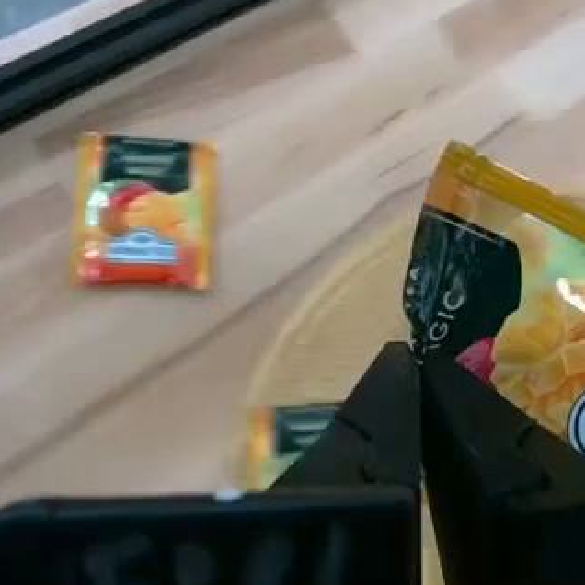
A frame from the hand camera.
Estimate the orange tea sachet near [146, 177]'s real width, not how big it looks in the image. 2.5 inches
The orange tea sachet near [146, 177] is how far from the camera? 11.7 inches
